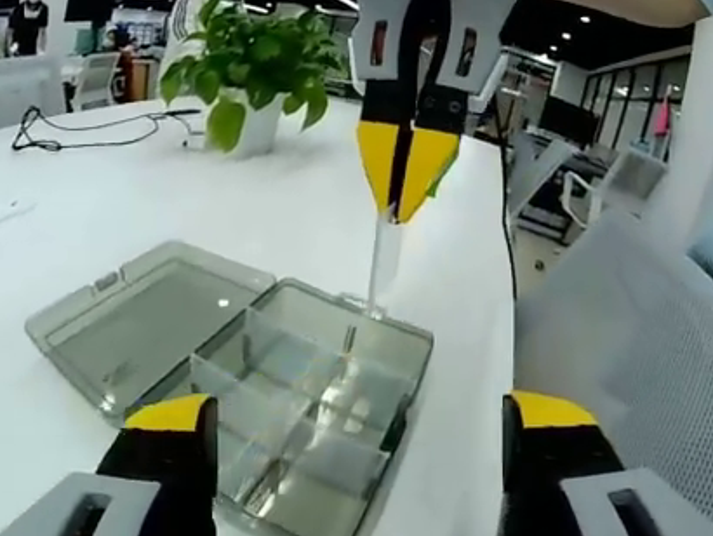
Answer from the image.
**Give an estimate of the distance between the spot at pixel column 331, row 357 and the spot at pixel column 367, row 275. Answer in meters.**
0.131 m

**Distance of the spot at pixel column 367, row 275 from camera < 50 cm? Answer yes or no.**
yes

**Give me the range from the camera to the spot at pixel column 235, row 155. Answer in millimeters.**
623 mm

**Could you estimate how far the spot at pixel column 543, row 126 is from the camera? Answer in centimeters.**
295.0 cm

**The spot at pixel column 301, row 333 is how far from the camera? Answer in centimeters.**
27.1 cm

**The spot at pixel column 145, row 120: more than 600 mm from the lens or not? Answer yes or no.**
yes

